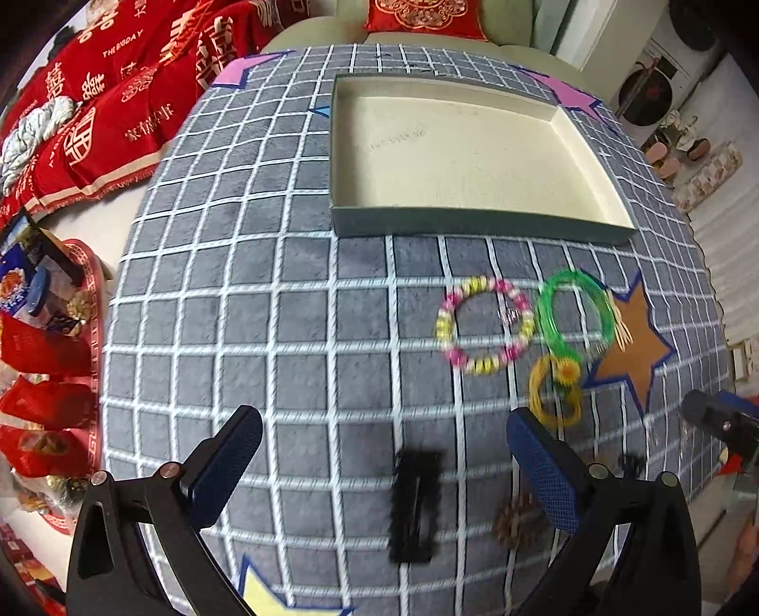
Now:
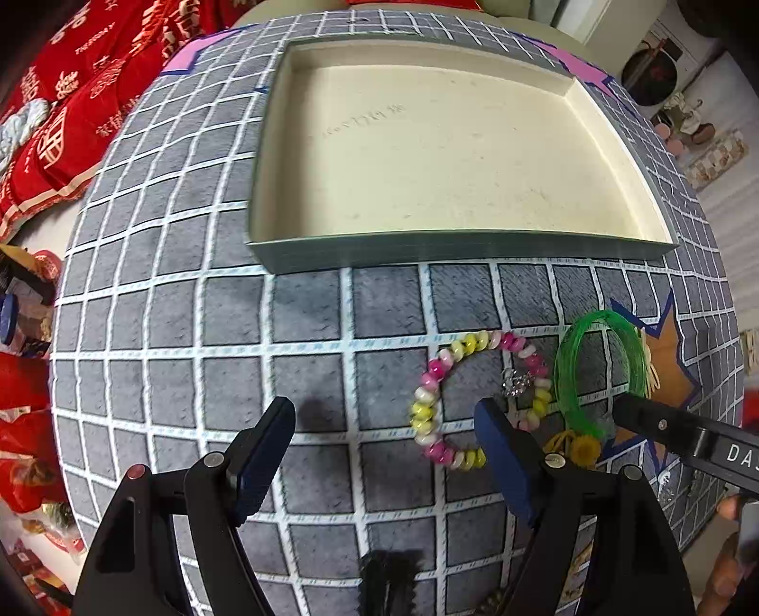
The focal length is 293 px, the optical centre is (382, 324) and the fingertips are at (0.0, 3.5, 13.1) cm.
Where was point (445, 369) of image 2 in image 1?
[457, 301]
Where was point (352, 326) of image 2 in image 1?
[394, 270]
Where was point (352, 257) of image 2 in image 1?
[394, 228]
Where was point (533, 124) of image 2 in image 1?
[522, 144]
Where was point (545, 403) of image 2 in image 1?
[531, 329]
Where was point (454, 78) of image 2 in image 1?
[462, 109]
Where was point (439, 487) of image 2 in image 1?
[457, 388]
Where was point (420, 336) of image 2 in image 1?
[440, 277]
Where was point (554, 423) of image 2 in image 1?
[540, 349]
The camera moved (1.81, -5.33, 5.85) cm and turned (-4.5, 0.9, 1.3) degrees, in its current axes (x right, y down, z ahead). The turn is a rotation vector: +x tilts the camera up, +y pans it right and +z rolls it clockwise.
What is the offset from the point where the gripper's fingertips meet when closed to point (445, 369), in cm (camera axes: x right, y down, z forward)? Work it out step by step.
Same point in image 1: (457, 301)
Lens distortion: small
With the camera's turn undone = (457, 301) rotated by (4.5, -0.9, -1.3) degrees = (452, 276)
Shift in y = 276 - 369 = -93 px
Pixels from centre = 276 - 324 = -48 px
Depth = (focal length · move down - pixels from centre · move ahead) / shift = (293 · (-5.33) - (-48) · 5.85) / (-93) = (-1561.69 - (-280.8)) / (-93) = -1280.89 / (-93) = 13.8 cm
Right of the camera = (x - centre x) · depth / focal length = (445 - 382) · 13.8 / 293 = 3.0 cm
Down from the camera = (y - centre y) · depth / focal length = (369 - 324) · 13.8 / 293 = 2.1 cm
Offset = (right, down, depth) - fingertips = (3.0, 2.1, 13.8) - (0.0, 3.5, 13.1) = (3.0, -1.4, 0.7) cm
Between the fingers? maybe
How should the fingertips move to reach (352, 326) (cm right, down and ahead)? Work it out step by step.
Same point in image 1: (394, 270)
Lens distortion: small
With the camera's turn undone = (394, 270) rotated by (4.5, -0.9, -1.3) degrees = (388, 246)
Shift in y = 246 - 326 = -80 px
Pixels from centre = 246 - 324 = -78 px
Depth = (focal length · move down - pixels from centre · move ahead) / shift = (293 · (-5.33) - (-78) · 5.85) / (-80) = (-1561.69 - (-456.3)) / (-80) = -1105.39 / (-80) = 13.8 cm
Right of the camera = (x - centre x) · depth / focal length = (352 - 382) · 13.8 / 293 = -1.4 cm
Down from the camera = (y - centre y) · depth / focal length = (326 - 324) · 13.8 / 293 = 0.1 cm
Offset = (right, down, depth) - fingertips = (-1.4, 0.1, 13.8) - (0.0, 3.5, 13.1) = (-1.4, -3.4, 0.7) cm
Between the fingers? no
